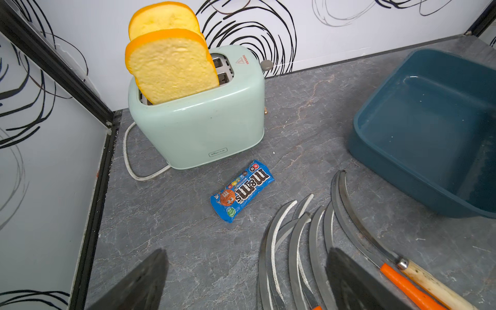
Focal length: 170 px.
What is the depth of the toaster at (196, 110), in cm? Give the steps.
Real size: about 20.5 cm
Opposite edges: (141, 130), (264, 86)
Size in the image = sqrt((264 - 141)^2 + (130 - 86)^2) = 131 px
Depth = focal length * real size / size in the image = 170 * 20.5 / 131 = 26.6 cm
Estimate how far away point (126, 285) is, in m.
0.068
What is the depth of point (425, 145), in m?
0.368
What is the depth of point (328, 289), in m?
0.269
